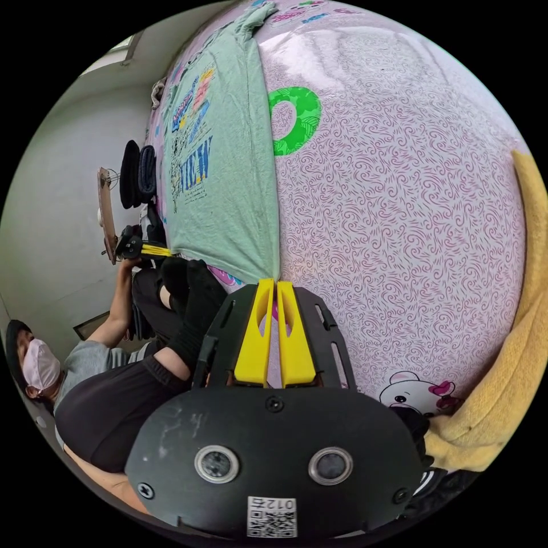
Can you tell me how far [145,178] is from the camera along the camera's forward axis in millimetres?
844

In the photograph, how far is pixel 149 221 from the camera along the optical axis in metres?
0.97
